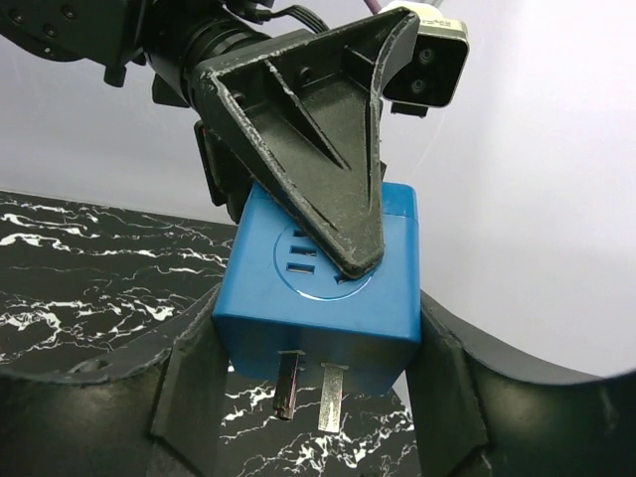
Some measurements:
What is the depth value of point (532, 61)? 25.1 inches
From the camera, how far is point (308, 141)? 5.1 inches
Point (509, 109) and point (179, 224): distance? 25.0 inches
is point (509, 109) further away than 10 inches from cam yes
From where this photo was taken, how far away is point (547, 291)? 23.6 inches
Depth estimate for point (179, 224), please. 29.9 inches
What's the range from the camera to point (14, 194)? 22.7 inches
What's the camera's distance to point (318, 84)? 5.7 inches
